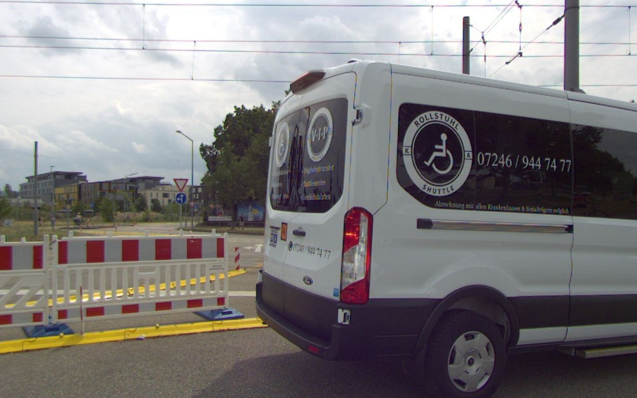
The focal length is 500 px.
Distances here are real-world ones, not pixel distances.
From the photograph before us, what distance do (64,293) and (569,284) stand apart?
254 inches

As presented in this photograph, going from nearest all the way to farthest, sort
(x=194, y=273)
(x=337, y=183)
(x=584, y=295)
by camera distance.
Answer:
(x=337, y=183) < (x=584, y=295) < (x=194, y=273)

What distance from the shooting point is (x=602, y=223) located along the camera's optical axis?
4330mm

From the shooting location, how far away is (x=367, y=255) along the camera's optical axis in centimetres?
338

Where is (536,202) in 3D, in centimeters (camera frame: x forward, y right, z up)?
(406, 173, -3)

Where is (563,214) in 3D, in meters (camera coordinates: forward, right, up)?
(4.14, 1.97, -0.12)

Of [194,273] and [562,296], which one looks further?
[194,273]

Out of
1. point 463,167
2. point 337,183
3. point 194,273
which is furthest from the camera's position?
point 194,273

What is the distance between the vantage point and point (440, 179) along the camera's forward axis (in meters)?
3.49

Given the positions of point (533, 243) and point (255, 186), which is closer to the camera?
point (533, 243)

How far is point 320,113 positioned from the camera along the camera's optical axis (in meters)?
3.31

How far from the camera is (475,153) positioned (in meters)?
3.75

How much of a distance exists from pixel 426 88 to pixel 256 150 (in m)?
1.50

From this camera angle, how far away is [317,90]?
11.2 ft

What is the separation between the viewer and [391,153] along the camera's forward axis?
3407 millimetres

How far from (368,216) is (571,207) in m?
1.90

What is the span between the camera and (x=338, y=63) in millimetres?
3359

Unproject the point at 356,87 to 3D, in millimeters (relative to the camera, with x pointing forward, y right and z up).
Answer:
(3395, 251, 715)

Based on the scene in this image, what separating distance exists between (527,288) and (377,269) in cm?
134

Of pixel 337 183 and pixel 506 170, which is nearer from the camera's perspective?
pixel 337 183

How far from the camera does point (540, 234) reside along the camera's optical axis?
4034 mm

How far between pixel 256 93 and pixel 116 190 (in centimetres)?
6488

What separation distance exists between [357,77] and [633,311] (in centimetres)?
342
